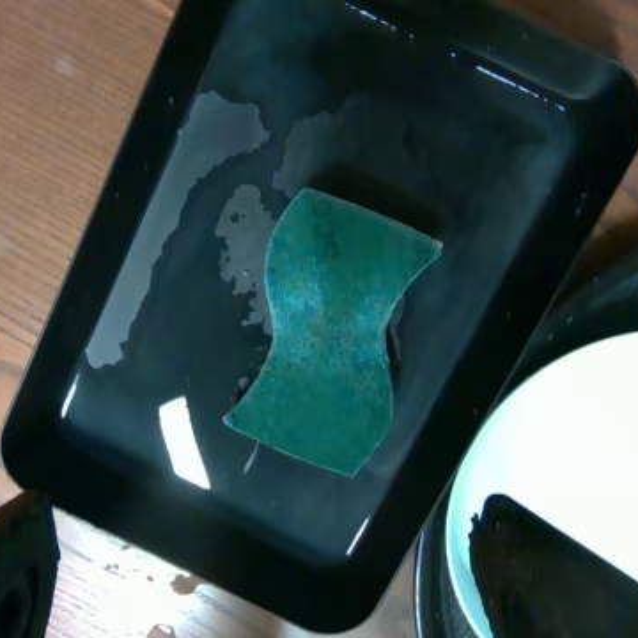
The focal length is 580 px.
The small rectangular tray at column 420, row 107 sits 8.8 inches from the gripper's fingertips.
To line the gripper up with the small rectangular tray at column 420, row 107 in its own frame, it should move 2.8 inches right and 1.7 inches up.
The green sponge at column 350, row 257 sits 6.5 inches from the gripper's fingertips.
